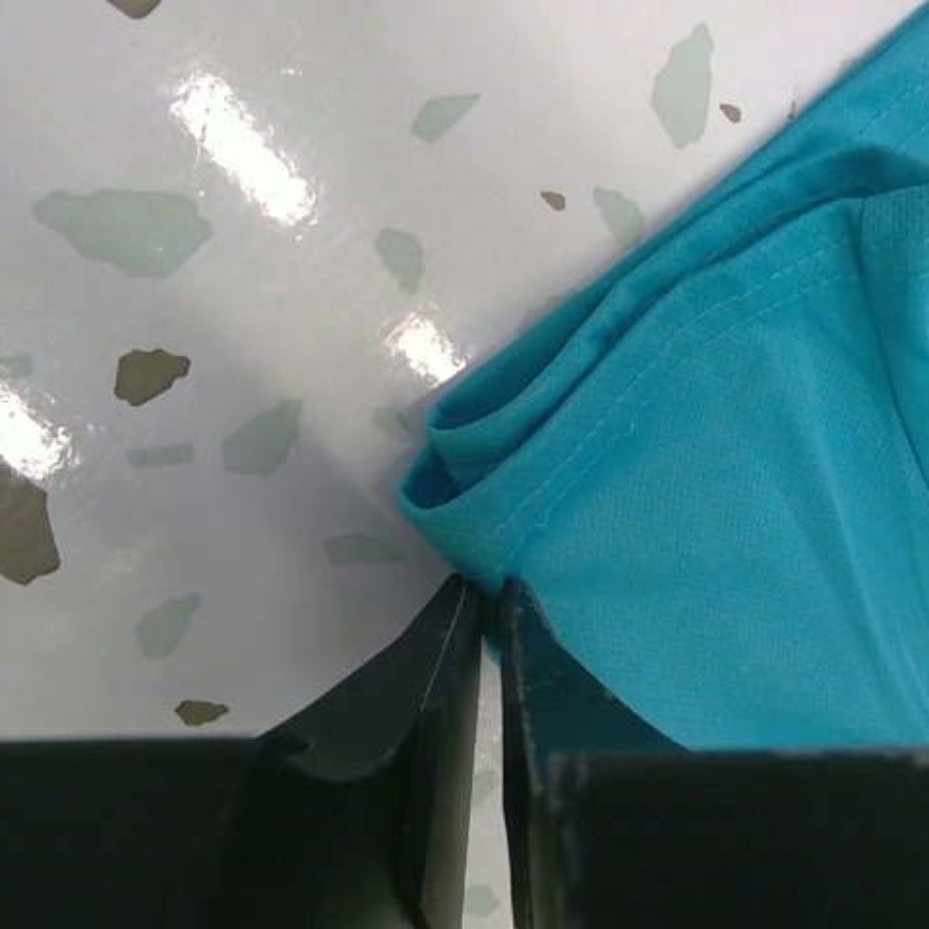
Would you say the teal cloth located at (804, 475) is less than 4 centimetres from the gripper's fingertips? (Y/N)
N
